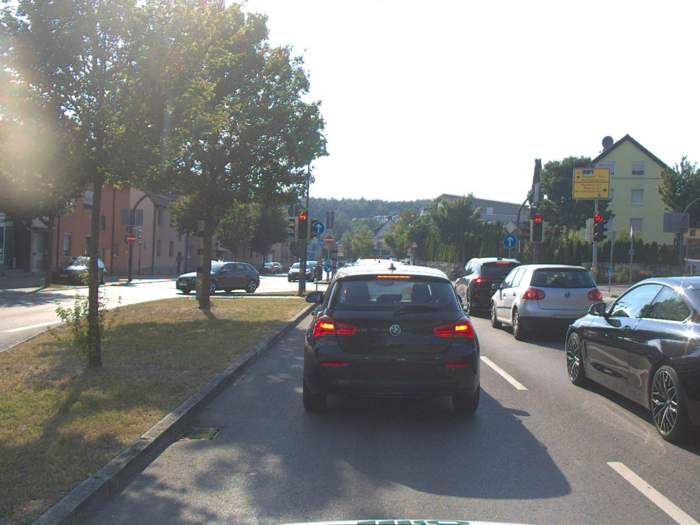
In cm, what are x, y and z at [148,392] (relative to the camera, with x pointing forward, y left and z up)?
(741, 209, -129)

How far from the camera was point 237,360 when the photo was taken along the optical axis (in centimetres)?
981

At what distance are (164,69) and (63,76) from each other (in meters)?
1.03

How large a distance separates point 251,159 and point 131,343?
6675 millimetres

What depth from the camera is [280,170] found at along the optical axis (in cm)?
1782

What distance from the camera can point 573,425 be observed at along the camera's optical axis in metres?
6.65

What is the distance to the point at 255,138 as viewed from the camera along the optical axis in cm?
1648

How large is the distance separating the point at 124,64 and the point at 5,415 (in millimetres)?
3671

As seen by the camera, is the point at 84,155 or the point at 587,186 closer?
the point at 84,155

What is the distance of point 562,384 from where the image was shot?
28.5ft

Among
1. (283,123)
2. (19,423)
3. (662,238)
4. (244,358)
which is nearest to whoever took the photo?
(19,423)

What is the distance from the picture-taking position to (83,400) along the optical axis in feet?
22.6

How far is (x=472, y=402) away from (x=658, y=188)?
59.4 m

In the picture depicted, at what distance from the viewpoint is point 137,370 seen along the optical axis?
8.65 metres

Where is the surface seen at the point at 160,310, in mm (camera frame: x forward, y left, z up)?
(19026, 5041, -1232)

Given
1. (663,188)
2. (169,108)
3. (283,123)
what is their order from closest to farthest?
1. (169,108)
2. (283,123)
3. (663,188)

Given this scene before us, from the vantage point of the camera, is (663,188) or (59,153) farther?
(663,188)

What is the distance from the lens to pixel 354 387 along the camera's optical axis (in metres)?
6.39

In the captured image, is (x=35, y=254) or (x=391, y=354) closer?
(x=391, y=354)

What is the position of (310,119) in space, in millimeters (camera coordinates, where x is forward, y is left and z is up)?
(18212, 1015, 3506)

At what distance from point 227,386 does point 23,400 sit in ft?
7.23

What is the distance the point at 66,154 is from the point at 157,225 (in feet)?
191

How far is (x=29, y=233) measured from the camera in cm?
4237
